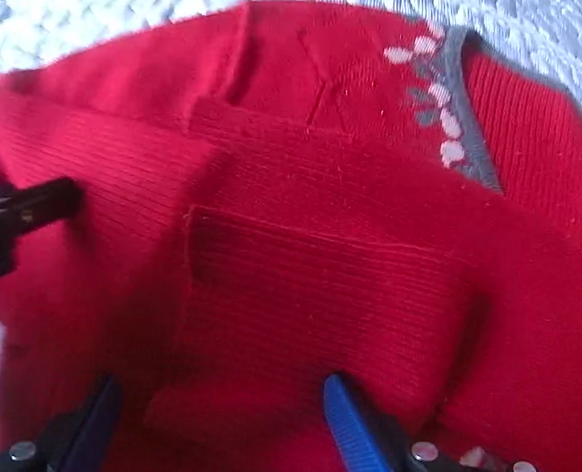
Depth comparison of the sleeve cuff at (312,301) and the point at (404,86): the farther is the point at (404,86).
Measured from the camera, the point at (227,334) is 97 mm away.
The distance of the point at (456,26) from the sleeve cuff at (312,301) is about 170 mm.
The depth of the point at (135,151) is 109 mm.
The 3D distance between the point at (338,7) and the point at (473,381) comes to 176 mm.
